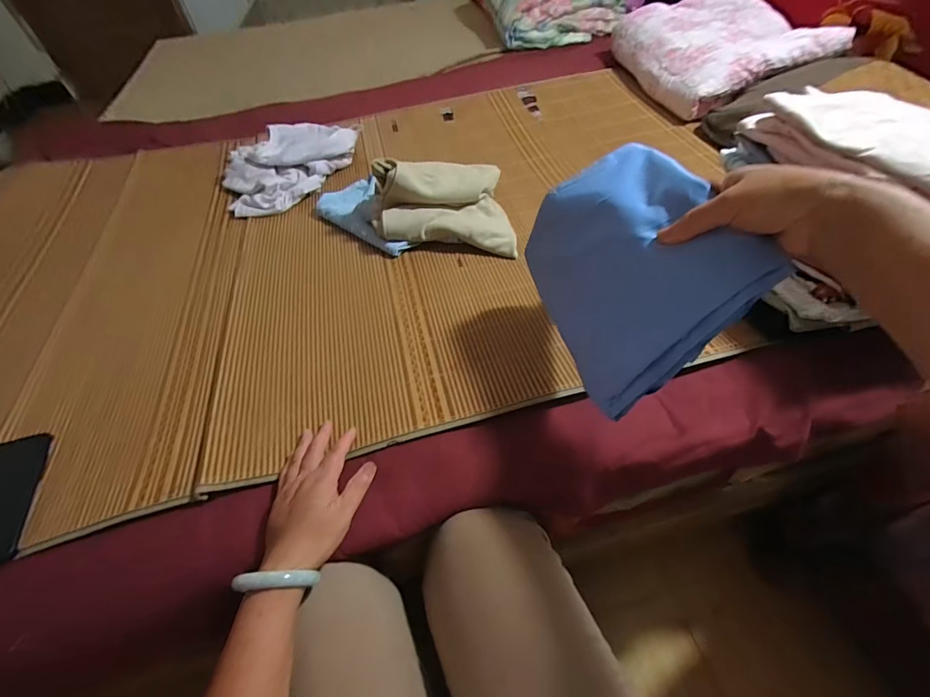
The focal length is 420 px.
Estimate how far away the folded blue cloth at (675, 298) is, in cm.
43.0
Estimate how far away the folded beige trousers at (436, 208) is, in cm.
75.8
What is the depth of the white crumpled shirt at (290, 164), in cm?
94.2
